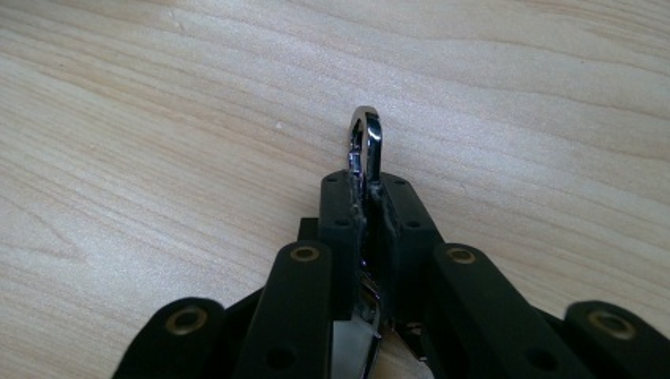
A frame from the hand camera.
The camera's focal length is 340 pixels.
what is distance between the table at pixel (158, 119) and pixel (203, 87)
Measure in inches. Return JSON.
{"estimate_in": 0.7}
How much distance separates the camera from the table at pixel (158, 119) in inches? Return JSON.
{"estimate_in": 4.4}
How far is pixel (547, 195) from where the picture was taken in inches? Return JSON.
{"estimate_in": 4.5}
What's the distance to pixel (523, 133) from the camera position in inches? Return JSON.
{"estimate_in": 4.5}
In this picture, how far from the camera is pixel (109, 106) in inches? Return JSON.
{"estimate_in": 4.4}
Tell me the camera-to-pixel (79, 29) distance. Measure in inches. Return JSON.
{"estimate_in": 4.4}
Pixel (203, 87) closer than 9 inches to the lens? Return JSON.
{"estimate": true}
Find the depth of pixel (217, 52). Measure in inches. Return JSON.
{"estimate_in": 4.5}
